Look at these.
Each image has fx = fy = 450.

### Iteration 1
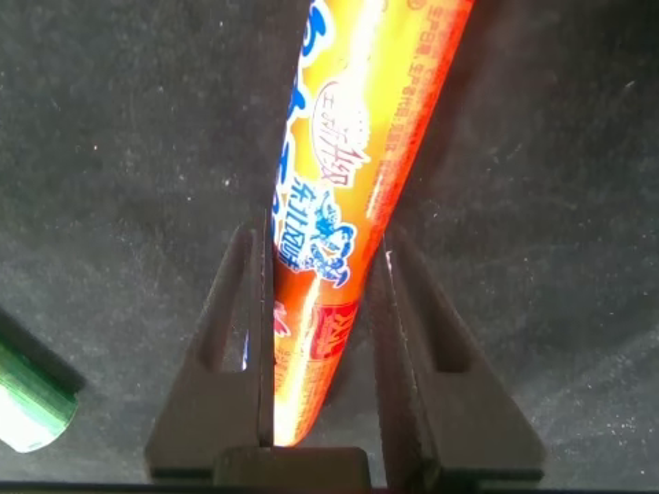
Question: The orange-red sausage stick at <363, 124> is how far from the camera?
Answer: about 8.4 centimeters

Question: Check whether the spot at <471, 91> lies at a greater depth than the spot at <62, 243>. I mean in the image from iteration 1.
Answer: no

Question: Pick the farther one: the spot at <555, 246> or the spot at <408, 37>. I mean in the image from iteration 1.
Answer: the spot at <555, 246>


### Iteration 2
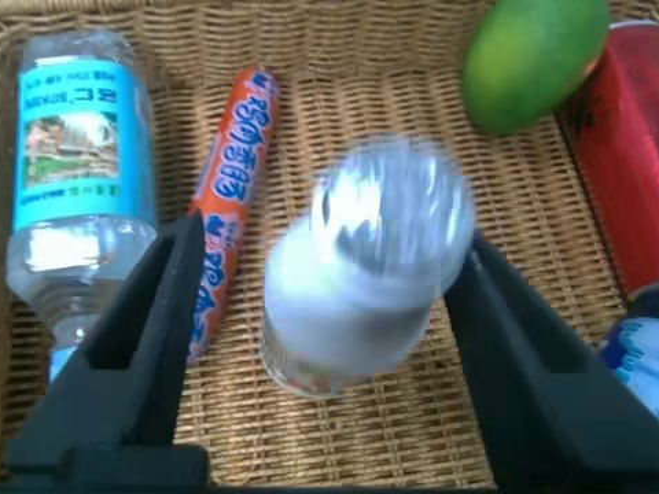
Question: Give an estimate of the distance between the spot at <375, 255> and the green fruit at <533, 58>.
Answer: about 19.7 centimeters


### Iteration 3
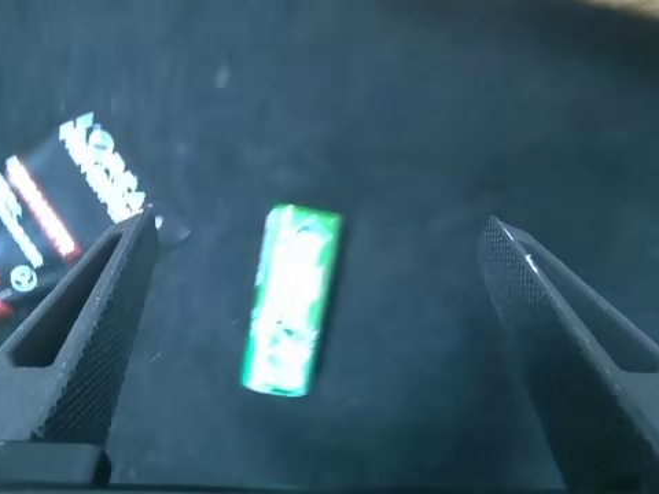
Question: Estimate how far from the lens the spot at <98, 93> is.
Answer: about 19.5 centimeters

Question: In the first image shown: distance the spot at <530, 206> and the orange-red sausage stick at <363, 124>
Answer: about 6.1 centimeters


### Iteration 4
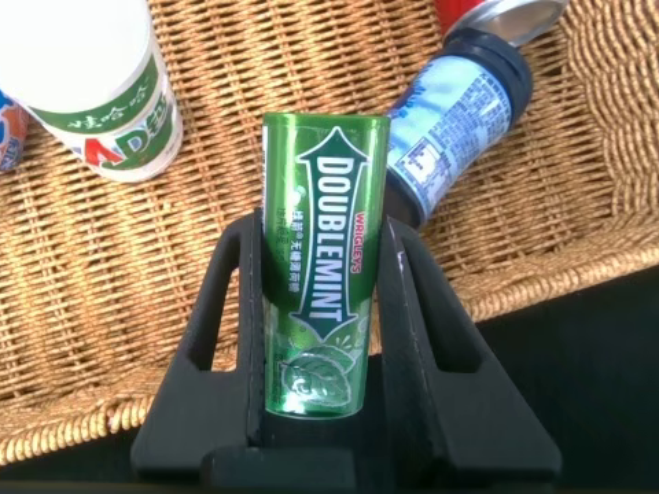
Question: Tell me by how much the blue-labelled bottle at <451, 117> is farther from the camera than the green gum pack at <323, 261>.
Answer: about 8.1 centimeters

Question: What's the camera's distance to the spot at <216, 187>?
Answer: about 22.4 centimeters

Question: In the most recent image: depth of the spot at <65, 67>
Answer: about 11.3 centimeters


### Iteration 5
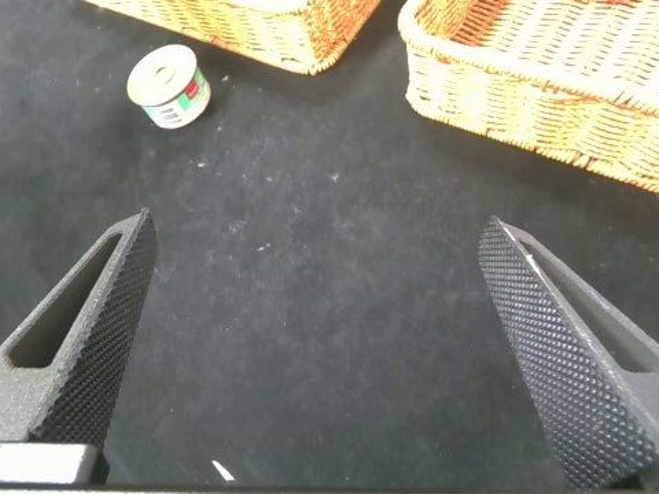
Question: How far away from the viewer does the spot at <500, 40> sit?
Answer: about 33.9 centimeters

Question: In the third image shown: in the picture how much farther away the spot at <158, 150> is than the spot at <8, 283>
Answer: about 2.9 centimeters

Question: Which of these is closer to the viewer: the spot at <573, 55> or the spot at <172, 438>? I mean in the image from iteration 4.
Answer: the spot at <172, 438>


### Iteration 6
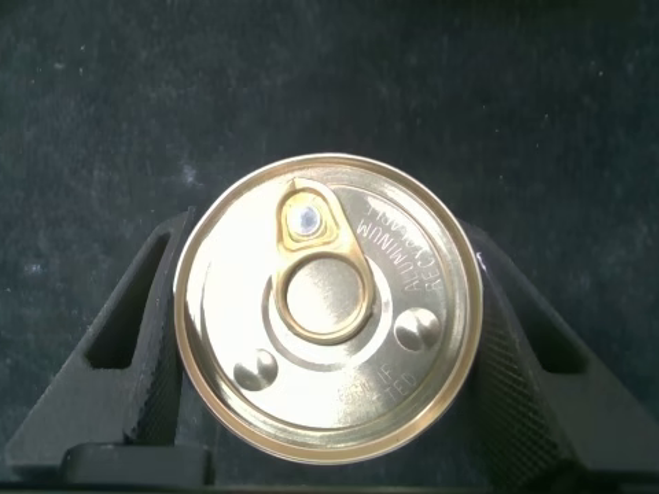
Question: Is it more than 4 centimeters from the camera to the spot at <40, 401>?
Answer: yes

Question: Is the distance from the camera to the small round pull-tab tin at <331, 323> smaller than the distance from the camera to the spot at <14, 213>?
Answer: yes

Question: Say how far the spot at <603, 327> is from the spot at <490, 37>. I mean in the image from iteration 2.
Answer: about 16.4 centimeters

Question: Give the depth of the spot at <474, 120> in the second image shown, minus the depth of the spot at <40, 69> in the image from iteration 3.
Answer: 8.6 centimeters

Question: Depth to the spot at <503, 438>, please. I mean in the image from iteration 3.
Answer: about 22.7 centimeters

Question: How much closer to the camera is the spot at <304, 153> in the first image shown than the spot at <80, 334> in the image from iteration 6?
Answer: 3.3 centimeters

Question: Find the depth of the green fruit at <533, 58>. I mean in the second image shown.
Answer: about 23.5 centimeters

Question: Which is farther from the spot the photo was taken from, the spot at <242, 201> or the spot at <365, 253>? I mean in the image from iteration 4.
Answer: the spot at <242, 201>

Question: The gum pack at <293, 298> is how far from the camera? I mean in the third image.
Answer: about 19.4 centimeters

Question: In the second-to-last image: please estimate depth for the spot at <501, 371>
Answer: about 25.6 centimeters

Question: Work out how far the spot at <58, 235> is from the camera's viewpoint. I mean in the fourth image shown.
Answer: about 20.9 centimeters

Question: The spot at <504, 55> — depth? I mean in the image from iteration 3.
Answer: about 20.3 centimeters

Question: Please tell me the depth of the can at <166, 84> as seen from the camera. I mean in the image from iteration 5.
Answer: about 36.6 centimeters

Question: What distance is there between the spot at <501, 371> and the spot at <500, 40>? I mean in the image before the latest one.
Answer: about 23.7 centimeters

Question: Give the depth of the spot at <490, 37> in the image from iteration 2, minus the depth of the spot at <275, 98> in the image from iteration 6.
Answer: 11.8 centimeters

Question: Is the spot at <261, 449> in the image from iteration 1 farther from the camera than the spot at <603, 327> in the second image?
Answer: no

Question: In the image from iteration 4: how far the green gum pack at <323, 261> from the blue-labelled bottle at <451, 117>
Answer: about 11.2 centimeters

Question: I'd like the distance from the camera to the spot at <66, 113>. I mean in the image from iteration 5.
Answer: about 44.3 centimeters

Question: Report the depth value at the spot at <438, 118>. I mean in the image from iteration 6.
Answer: about 13.1 centimeters

